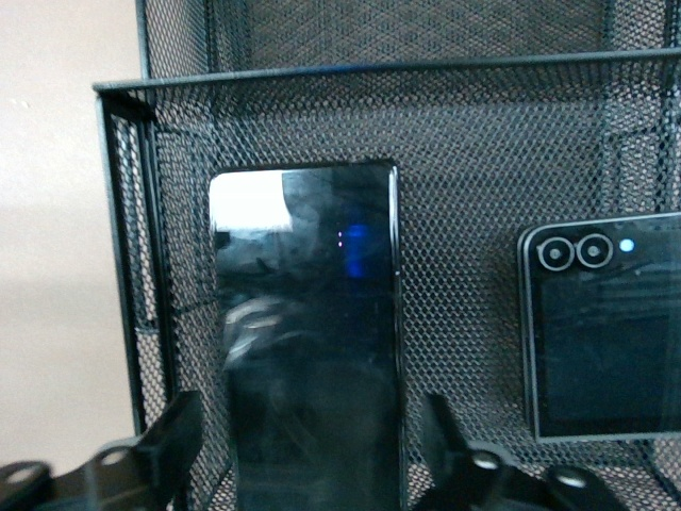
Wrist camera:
[INFO] the small squarish black phone seen at (607, 330) distance from lens: 14.7cm
[INFO] the surface at (468, 449) depth value: 11.4cm
[INFO] dist the long slim black phone seen at (309, 319) to the small squarish black phone seen at (607, 330): 10.8cm
[INFO] how much farther the surface at (9, 245) is than the surface at (613, 405): 16.3cm
[INFO] real distance the surface at (134, 460) to the surface at (351, 382): 7.1cm
[INFO] farther from viewpoint the surface at (134, 460) vs the surface at (351, 382): the surface at (351, 382)
[INFO] real distance the surface at (468, 449) to the surface at (613, 405): 7.4cm
